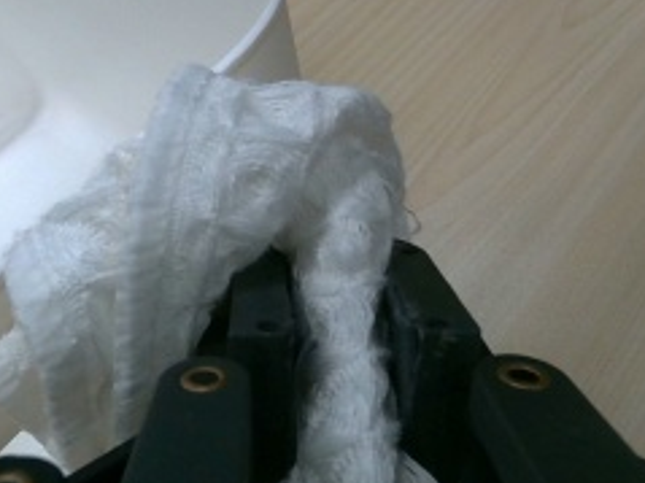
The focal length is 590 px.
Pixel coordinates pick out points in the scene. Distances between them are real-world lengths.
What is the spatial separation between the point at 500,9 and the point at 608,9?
0.171 ft

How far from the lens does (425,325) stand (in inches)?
3.10

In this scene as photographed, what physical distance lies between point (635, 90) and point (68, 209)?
0.270 meters

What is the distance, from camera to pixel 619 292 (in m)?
0.226

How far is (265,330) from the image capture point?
7.8cm

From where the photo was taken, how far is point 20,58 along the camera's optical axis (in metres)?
0.299

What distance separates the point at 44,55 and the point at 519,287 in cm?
26.0

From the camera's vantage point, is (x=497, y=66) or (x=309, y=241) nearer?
(x=309, y=241)

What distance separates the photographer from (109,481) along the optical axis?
0.211 feet

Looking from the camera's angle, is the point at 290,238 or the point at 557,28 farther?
the point at 557,28

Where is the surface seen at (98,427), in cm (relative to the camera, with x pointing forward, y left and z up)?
(8.9, 3.5, -2.9)

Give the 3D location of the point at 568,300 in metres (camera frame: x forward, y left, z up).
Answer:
(0.227, -0.092, -0.022)

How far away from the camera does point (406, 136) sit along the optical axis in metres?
0.278

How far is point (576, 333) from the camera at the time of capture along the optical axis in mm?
220

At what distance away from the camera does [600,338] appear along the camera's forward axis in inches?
8.56

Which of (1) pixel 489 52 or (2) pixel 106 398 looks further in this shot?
(1) pixel 489 52

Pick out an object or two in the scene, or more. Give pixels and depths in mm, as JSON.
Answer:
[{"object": "cloth", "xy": [249, 174], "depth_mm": 84}]

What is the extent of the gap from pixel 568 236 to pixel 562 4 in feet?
0.476
